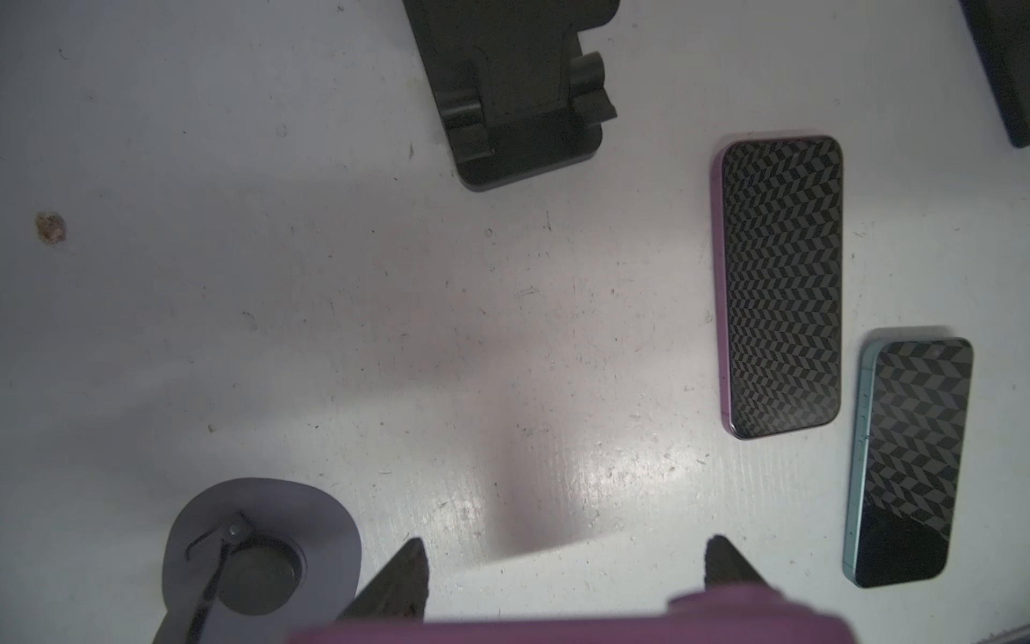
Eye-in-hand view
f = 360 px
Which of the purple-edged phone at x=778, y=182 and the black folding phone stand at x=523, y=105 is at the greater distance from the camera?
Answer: the purple-edged phone
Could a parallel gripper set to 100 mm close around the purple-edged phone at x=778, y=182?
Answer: yes
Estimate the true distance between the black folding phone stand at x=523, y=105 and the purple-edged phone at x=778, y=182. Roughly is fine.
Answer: 14 cm
